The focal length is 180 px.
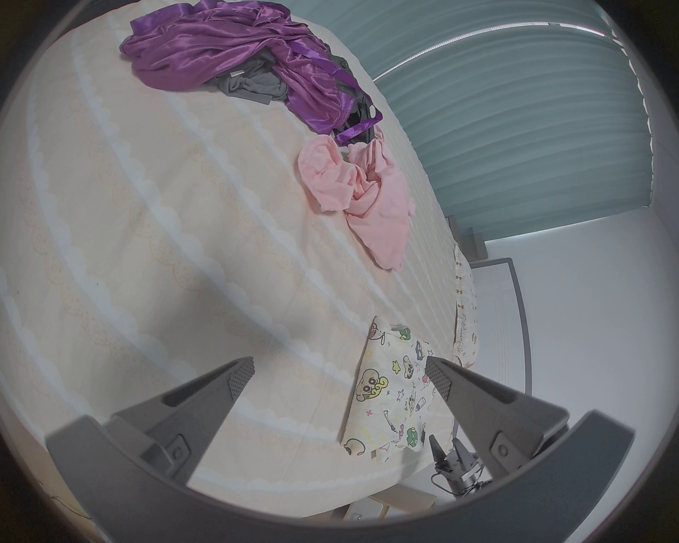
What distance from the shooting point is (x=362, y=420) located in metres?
0.188

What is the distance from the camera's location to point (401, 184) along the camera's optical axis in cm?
26.6

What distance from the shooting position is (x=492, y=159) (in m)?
0.955

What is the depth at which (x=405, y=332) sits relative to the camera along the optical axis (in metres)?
0.294

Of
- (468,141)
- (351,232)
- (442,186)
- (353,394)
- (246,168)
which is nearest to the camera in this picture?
(246,168)

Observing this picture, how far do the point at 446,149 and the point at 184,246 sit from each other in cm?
157.1

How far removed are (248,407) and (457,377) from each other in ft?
0.540

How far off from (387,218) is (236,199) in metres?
0.209

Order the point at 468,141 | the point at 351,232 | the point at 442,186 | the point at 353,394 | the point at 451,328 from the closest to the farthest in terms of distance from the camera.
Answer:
the point at 353,394, the point at 351,232, the point at 451,328, the point at 468,141, the point at 442,186

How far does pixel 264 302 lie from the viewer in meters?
0.165

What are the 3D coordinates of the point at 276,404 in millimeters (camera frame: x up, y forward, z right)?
(-130, 150, -60)

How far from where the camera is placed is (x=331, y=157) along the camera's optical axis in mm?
259

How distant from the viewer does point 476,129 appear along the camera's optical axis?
0.854 metres

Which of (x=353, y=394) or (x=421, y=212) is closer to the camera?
(x=353, y=394)

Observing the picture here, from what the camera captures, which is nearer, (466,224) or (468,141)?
(468,141)

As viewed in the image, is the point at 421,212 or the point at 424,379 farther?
the point at 421,212

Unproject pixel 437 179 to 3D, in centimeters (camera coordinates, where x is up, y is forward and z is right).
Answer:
(73.6, 126.5, 80.0)

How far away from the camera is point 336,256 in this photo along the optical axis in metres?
0.250

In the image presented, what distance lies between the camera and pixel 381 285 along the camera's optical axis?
326mm

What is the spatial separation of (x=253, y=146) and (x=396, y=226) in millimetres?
230

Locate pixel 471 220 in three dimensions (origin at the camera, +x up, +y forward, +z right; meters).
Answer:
(0.483, 1.463, 1.257)

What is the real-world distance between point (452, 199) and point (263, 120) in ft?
5.347

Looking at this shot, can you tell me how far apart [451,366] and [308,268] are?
0.564 feet
